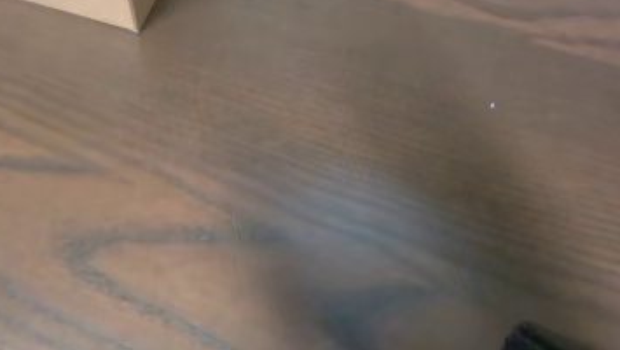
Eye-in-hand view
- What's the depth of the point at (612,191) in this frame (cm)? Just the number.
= 34.2
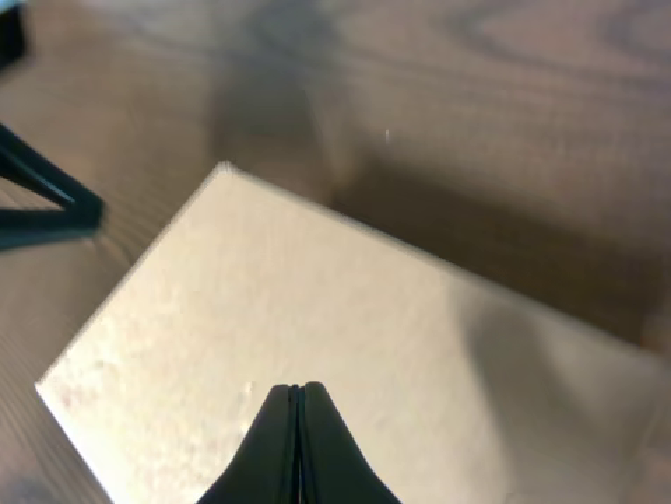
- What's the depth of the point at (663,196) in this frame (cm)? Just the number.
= 23.2
